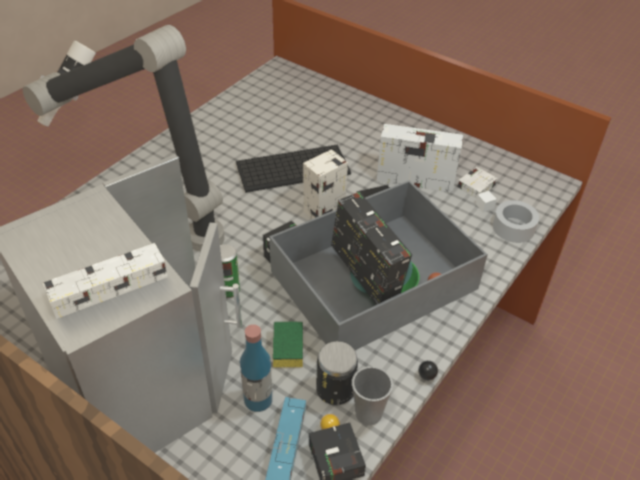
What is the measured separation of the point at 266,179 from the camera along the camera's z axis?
1.953 meters

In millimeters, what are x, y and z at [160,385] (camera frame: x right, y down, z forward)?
(-284, 259, 1271)

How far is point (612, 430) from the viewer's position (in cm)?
215.8

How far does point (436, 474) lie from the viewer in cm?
204.8

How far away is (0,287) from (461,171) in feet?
4.058

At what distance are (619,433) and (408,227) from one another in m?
0.962

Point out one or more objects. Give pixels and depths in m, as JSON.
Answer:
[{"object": "box", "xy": [477, 182], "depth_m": 1.940}, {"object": "jar", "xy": [336, 373], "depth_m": 1.391}]

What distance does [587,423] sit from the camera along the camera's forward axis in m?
2.173

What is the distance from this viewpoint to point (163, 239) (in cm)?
152.5

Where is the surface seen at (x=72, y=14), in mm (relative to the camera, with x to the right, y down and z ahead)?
(-1186, -1080, 3421)

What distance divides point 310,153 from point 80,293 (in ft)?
3.406

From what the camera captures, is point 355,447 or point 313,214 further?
point 313,214

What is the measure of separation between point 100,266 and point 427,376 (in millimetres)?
715

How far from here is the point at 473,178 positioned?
195.1 centimetres

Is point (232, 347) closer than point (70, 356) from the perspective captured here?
No

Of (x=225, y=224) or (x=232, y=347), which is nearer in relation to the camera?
(x=232, y=347)

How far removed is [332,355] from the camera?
4.649ft

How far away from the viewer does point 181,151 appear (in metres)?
1.597
